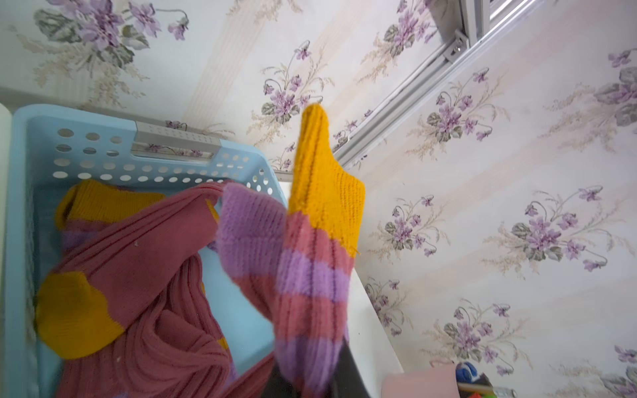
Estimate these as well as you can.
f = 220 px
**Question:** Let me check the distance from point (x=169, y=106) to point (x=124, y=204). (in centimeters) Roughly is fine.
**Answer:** 13 centimeters.

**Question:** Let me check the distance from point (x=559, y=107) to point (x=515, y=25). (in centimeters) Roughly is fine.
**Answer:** 15 centimeters.

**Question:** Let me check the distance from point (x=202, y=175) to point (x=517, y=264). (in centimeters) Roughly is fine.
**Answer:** 51 centimeters.

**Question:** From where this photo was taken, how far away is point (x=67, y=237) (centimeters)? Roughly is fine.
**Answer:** 17 centimeters.

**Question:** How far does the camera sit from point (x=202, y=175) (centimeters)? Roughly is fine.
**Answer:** 28 centimeters.

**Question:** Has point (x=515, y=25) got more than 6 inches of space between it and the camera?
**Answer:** Yes.

